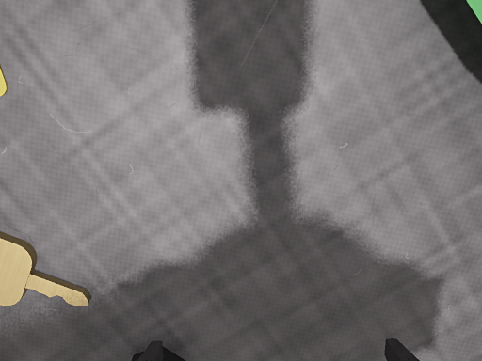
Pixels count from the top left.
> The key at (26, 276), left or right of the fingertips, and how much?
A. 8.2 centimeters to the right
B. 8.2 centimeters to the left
B
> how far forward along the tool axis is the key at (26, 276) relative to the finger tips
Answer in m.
0.013 meters.
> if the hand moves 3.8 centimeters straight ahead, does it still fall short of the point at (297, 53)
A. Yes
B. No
B
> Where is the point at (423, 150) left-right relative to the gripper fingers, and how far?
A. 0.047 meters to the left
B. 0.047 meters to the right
B
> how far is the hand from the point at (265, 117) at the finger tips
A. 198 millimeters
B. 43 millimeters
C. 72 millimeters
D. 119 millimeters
C
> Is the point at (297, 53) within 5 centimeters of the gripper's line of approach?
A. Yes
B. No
B
